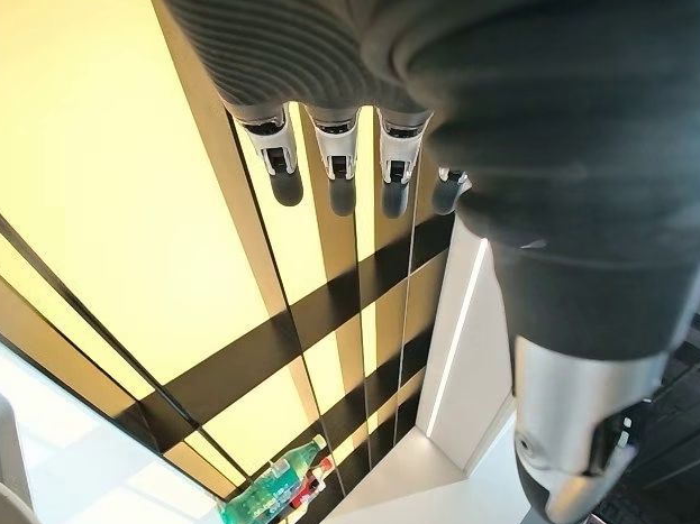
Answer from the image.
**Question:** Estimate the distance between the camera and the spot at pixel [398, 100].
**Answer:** 0.096 metres

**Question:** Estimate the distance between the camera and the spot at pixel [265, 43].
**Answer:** 0.076 metres

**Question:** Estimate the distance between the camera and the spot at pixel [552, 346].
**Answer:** 0.081 metres

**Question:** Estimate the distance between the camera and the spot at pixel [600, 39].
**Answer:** 0.048 metres

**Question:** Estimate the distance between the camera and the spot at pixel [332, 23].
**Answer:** 0.070 metres

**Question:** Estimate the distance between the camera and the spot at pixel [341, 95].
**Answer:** 0.090 metres

